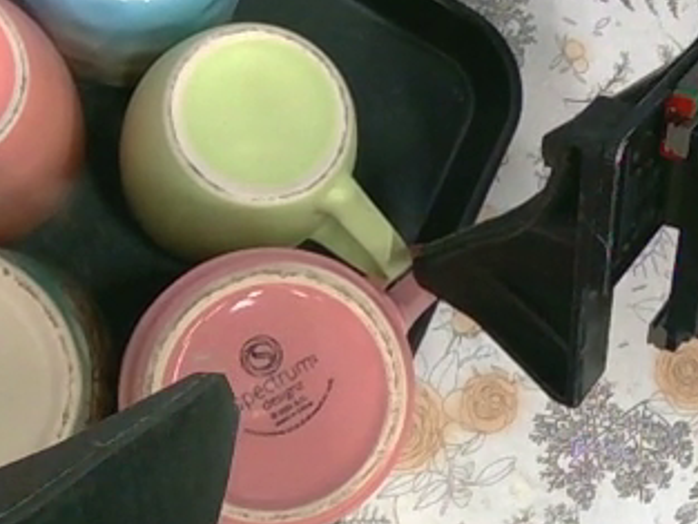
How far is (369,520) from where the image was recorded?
40.9cm

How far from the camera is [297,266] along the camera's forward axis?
293mm

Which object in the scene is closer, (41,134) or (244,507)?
(244,507)

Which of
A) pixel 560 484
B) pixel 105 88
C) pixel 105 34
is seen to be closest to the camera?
pixel 105 34

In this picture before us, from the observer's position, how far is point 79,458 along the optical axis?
11.0 centimetres

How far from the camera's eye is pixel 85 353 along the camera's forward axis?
0.261 m

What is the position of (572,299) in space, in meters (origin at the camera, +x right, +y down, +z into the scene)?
(0.067, 0.011, 0.281)

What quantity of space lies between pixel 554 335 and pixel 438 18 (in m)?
0.180

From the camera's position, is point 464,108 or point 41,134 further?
point 464,108

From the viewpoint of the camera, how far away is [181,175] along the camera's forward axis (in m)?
0.304

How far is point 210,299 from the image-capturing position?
0.285 m

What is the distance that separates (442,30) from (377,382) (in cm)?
18.9

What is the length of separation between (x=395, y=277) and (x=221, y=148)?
0.269 feet

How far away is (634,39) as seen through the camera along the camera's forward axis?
17.91 inches

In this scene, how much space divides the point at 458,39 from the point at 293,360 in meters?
0.192

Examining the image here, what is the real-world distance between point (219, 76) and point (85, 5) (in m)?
0.050

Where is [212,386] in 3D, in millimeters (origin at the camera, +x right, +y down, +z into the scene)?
(-19, 18, 145)

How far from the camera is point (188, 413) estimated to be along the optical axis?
0.133 meters

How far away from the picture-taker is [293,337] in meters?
0.292

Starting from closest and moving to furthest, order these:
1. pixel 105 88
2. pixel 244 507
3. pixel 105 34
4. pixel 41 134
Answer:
1. pixel 244 507
2. pixel 41 134
3. pixel 105 34
4. pixel 105 88

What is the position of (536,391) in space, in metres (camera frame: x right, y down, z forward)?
(0.085, 0.059, 0.430)

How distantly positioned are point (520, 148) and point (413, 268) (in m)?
0.130

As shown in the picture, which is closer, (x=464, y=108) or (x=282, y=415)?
(x=282, y=415)
